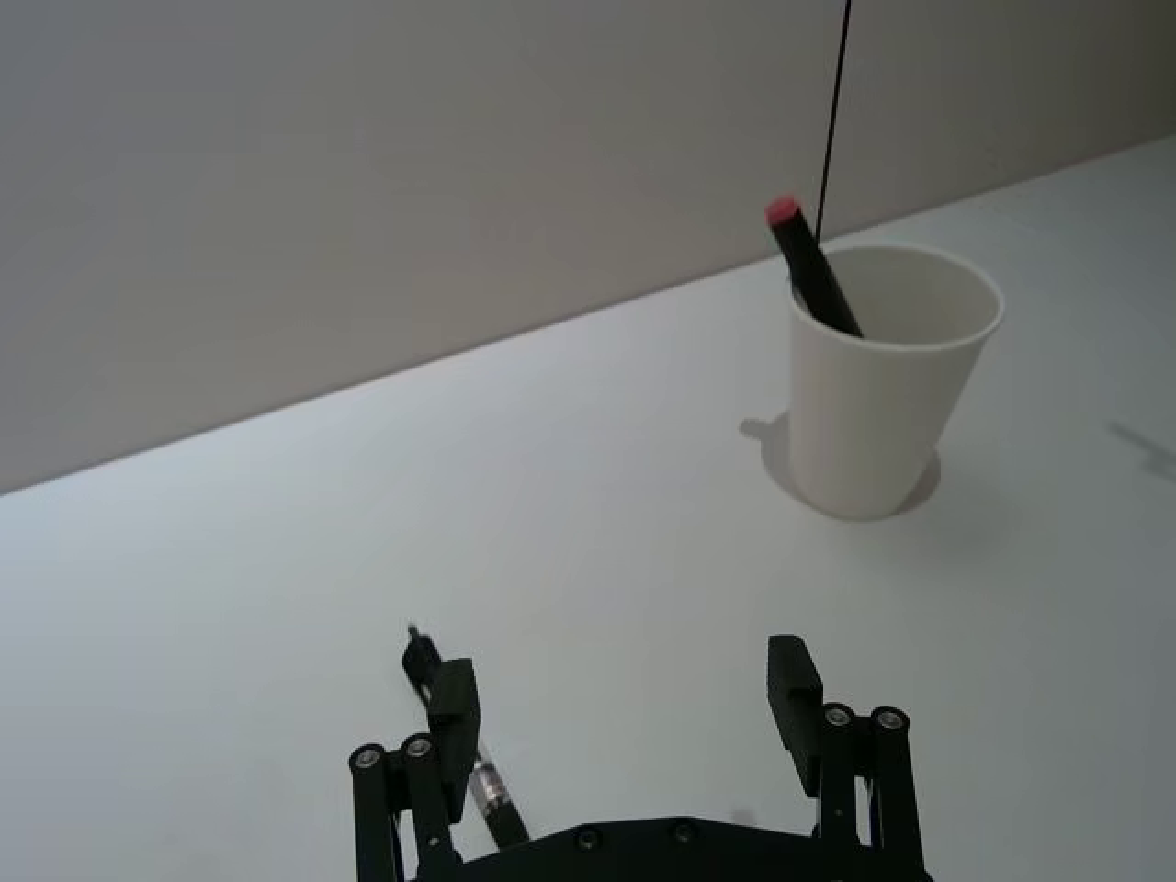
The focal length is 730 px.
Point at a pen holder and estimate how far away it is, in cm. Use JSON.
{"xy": [875, 395], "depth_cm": 33.5}
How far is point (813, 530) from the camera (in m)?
0.409
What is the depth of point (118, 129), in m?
0.371
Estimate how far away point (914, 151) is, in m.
0.616
